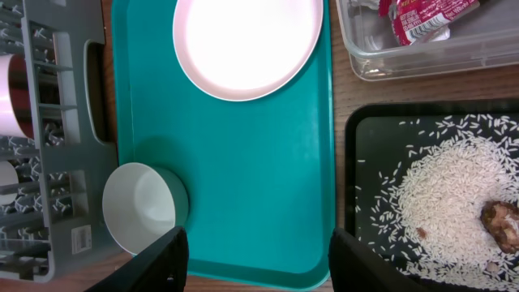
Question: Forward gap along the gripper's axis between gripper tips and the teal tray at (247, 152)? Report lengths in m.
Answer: 0.222

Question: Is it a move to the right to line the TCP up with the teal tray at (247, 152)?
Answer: nope

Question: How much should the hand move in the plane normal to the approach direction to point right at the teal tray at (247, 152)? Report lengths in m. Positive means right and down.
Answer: [-0.013, 0.074]

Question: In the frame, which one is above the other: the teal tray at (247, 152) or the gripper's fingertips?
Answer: the teal tray at (247, 152)

